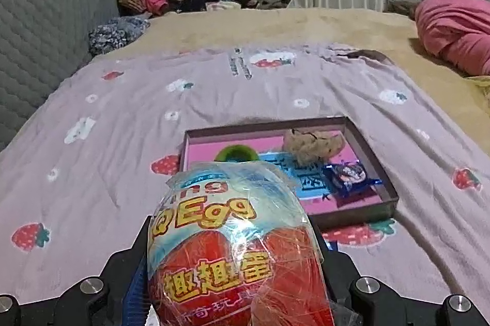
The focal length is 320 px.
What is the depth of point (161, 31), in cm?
136.4
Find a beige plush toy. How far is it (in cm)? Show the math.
Location: (311, 147)
Edge pixels: (282, 147), (341, 150)
Size in the image = sqrt((341 - 282)**2 + (150 - 147)**2) = 59 px
Real size ~ 9.5 cm
Distance = focal length * real size / size in the image = 320 * 9.5 / 59 = 51.5 cm
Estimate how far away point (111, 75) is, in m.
0.87
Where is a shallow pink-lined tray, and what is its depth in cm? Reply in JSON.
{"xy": [202, 145], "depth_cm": 57.1}
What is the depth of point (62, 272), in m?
0.34
